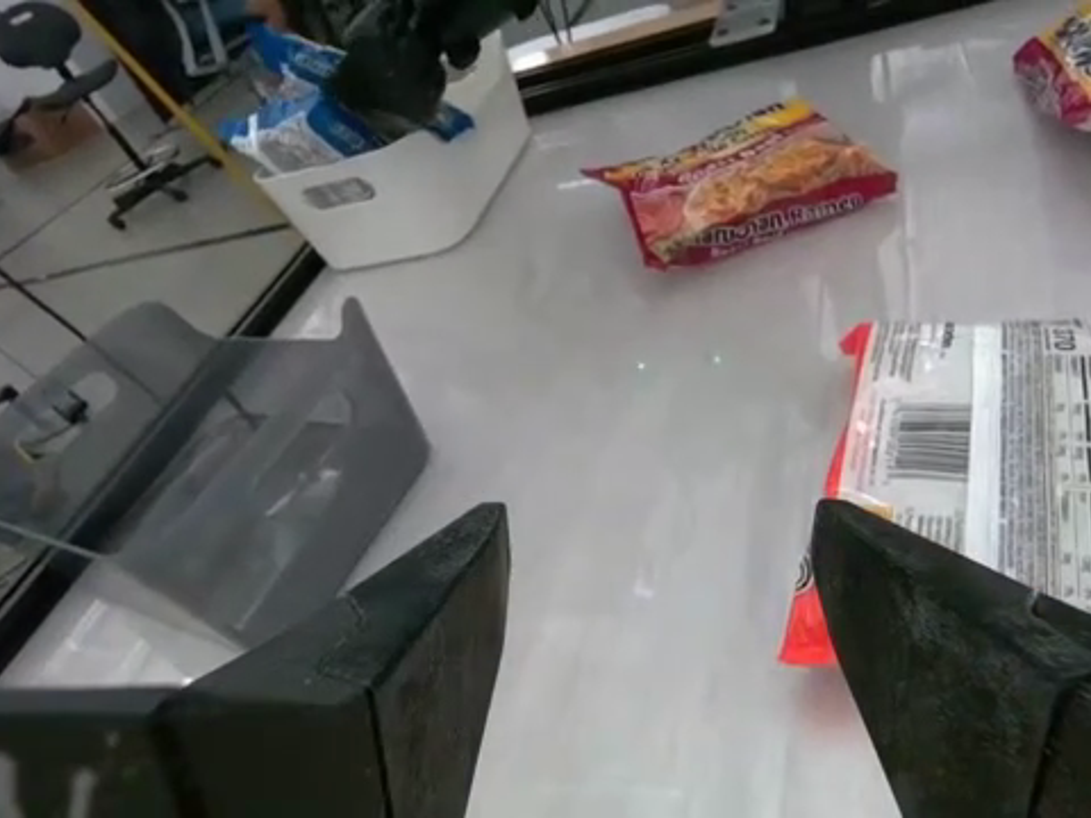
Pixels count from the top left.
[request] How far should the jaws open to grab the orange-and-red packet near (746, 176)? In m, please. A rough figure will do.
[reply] 0.12 m
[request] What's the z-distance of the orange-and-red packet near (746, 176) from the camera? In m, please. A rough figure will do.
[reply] 0.37 m.
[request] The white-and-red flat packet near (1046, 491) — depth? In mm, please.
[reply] Roughly 202 mm.
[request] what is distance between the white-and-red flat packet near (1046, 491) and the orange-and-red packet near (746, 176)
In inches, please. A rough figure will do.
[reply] I'd say 9 in.
